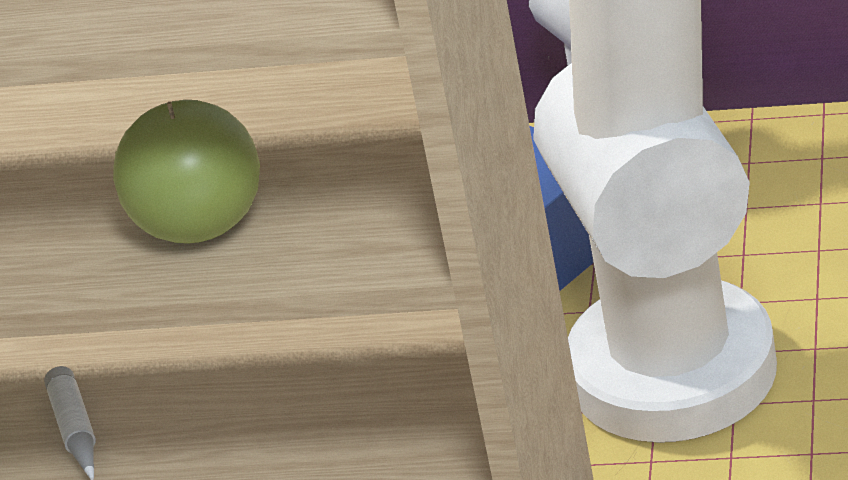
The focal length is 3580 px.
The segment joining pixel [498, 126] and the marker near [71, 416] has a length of 0.3 meters.
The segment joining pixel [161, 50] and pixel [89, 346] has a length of 0.4 meters.
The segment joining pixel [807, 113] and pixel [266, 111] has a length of 0.6 meters.
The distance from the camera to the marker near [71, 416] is 2.1 meters.
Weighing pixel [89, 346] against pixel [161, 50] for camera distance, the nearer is pixel [161, 50].
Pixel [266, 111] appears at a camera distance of 2.1 meters.
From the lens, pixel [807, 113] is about 2.6 meters away.
